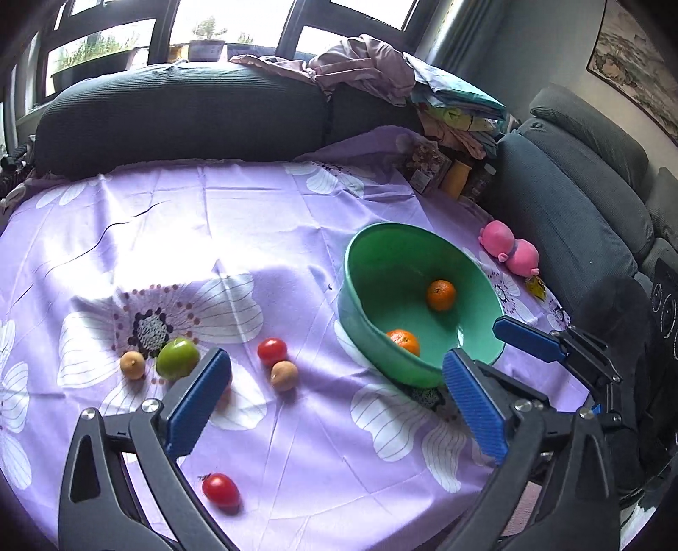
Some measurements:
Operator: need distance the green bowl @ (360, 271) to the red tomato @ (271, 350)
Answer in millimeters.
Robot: 158 millimetres.
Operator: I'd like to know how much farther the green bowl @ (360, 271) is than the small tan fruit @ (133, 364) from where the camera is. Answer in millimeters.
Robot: 167 millimetres.
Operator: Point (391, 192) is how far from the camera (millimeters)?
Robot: 509 millimetres.
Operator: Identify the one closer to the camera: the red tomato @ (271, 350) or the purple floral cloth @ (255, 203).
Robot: The red tomato.
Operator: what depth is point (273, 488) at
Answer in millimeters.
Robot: 151 millimetres.
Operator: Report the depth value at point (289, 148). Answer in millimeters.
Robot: 536 millimetres.
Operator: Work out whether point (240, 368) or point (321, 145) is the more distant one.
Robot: Point (321, 145).
